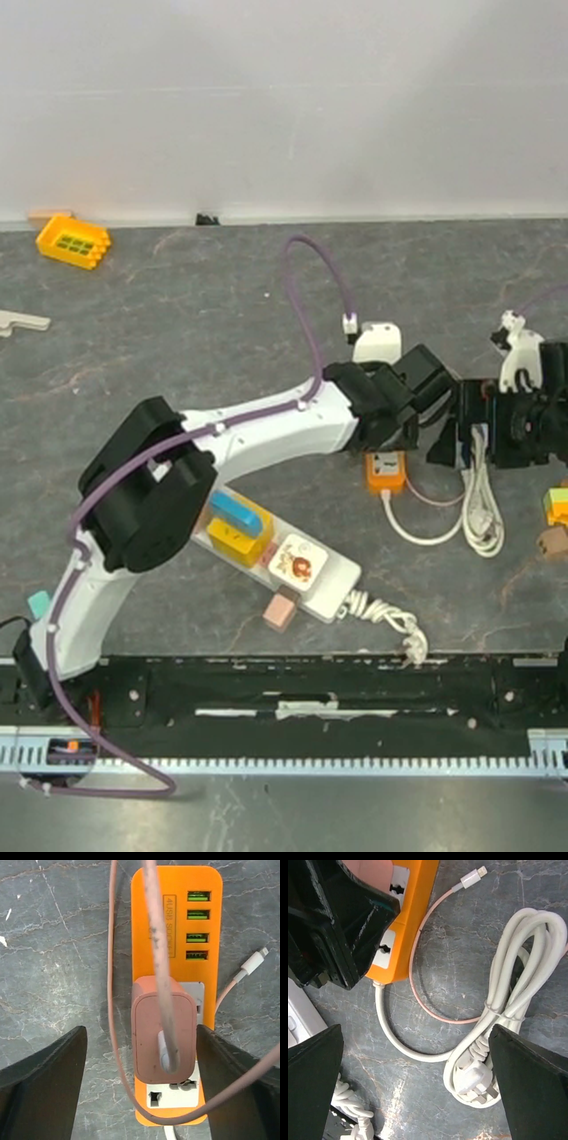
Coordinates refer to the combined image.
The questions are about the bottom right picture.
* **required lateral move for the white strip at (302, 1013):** Left.
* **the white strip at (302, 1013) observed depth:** 29.8 centimetres.
